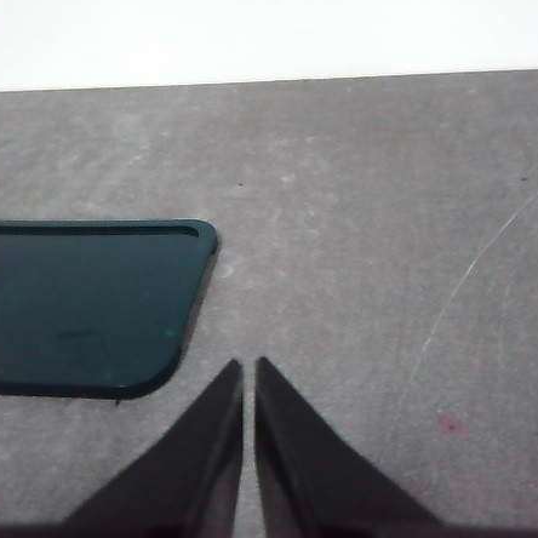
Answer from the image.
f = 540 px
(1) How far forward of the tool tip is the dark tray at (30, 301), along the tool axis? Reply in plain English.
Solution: For the fingertips to be even with the dark tray at (30, 301), the arm must advance 204 millimeters.
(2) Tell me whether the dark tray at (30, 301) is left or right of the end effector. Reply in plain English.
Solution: In this image, the dark tray at (30, 301) sits on the gripper's left.
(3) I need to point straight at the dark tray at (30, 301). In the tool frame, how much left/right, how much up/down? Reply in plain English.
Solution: The in-plane displacement from the gripper axis to the dark tray at (30, 301) amounts to 135 millimeters to the left and 85 millimeters down.
